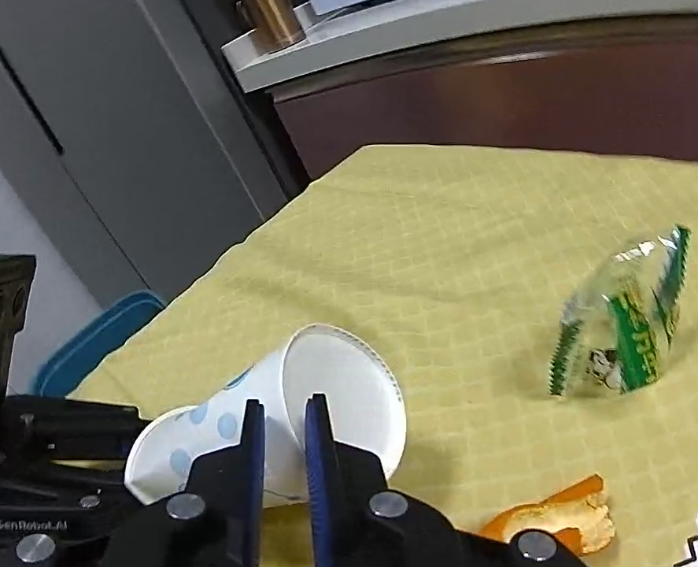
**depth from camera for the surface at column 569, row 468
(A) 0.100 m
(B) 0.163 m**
B

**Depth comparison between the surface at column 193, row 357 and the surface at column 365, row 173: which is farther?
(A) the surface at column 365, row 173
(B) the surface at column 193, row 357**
A

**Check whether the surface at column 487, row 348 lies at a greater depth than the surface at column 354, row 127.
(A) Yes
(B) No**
B

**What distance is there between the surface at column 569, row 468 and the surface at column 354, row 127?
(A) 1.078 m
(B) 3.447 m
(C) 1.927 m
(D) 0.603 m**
D

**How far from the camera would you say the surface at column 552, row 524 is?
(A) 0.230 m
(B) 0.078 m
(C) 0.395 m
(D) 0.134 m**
D

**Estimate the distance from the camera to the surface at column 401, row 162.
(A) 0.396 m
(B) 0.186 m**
A

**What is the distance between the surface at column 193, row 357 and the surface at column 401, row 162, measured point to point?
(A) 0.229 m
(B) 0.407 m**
A

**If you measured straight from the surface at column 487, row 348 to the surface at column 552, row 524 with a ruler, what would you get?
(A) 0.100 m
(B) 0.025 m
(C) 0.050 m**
A

